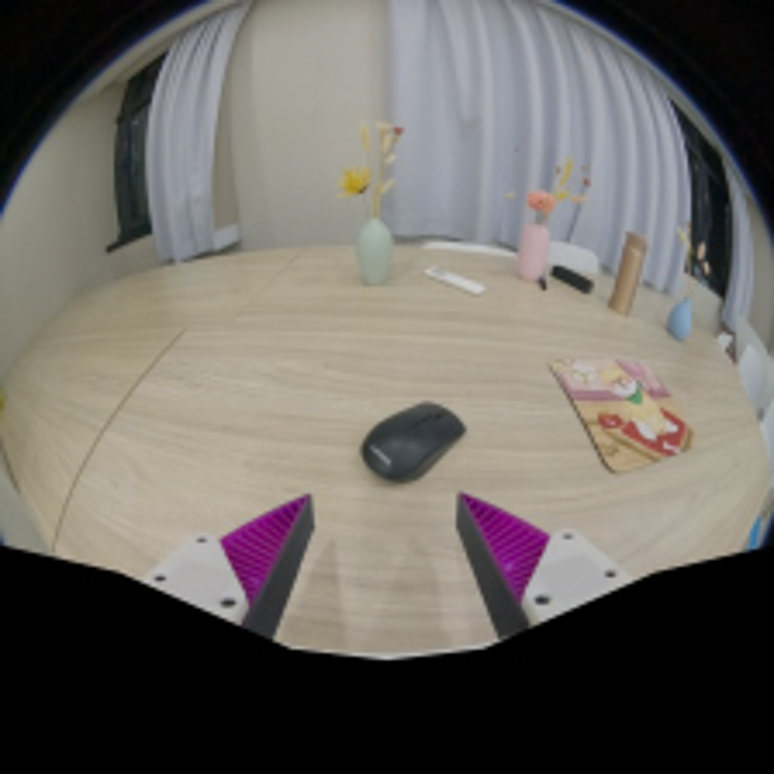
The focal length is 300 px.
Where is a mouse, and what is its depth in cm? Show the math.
Position in the image: (406, 444)
Opposite edges: (391, 420), (435, 464)
Apparent size = sqrt((435 - 391)**2 + (464 - 420)**2) = 62 px
Real size ~ 5.6 cm
Distance = focal length * real size / apparent size = 300 * 5.6 / 62 = 27.1 cm
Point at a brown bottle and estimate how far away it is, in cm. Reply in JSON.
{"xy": [627, 288], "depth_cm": 52.5}
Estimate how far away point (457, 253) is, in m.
0.786
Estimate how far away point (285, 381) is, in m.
0.365
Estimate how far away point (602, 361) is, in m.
0.408
